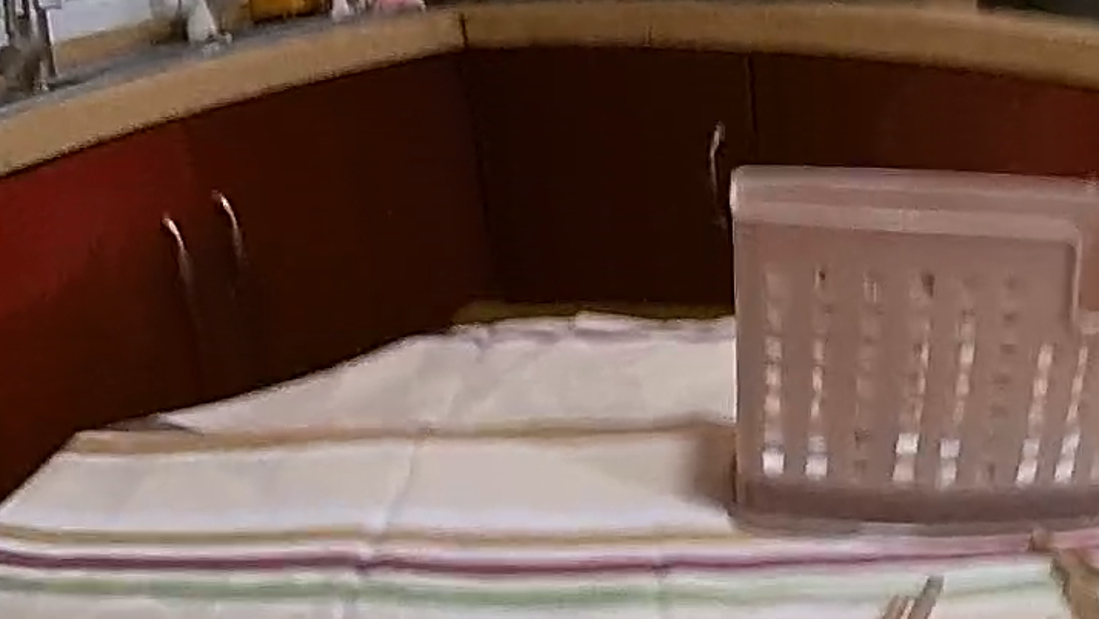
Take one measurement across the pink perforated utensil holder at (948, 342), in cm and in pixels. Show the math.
Real span ≈ 15.6 cm
Edges: (939, 528), (947, 174)
Span in the image = √((947 − 939)² + (528 − 174)²) = 354 px
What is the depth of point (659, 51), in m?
0.875
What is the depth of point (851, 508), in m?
0.408
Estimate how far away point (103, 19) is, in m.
1.106
